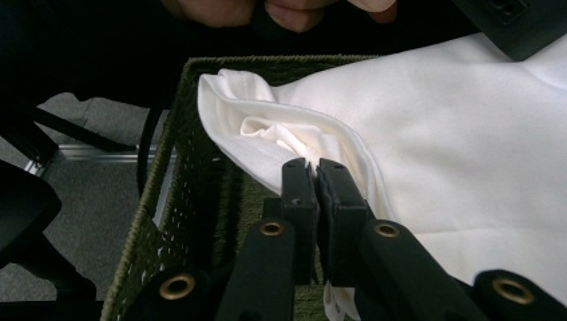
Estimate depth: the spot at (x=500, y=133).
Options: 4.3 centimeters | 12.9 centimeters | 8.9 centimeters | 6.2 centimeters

12.9 centimeters

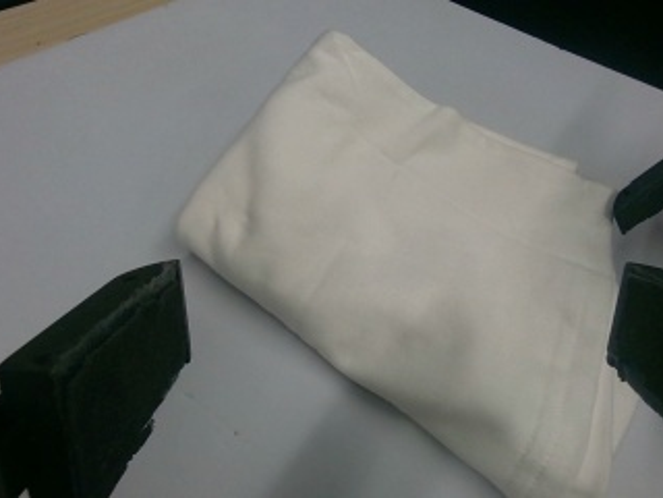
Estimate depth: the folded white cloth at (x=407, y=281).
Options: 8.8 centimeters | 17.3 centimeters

17.3 centimeters

